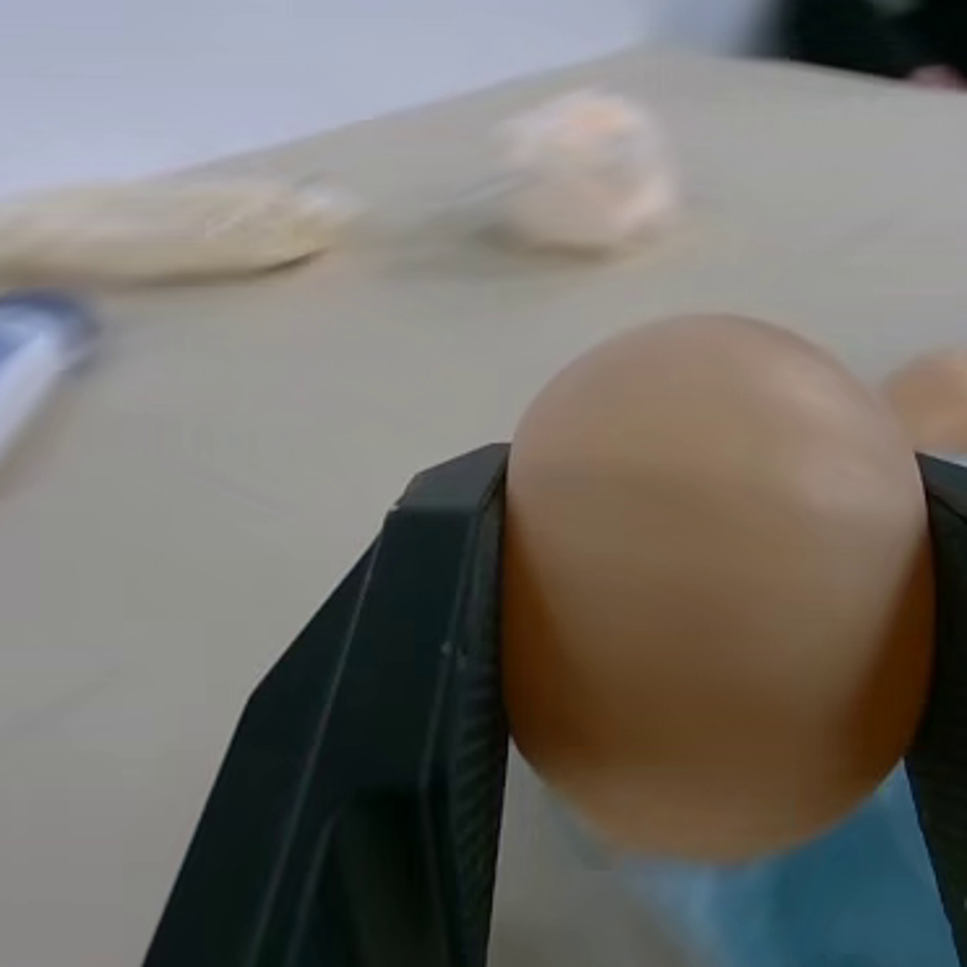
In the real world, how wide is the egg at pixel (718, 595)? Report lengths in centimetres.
I'd put it at 3.5 centimetres.
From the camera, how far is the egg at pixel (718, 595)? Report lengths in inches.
Looks like 3.1 inches.
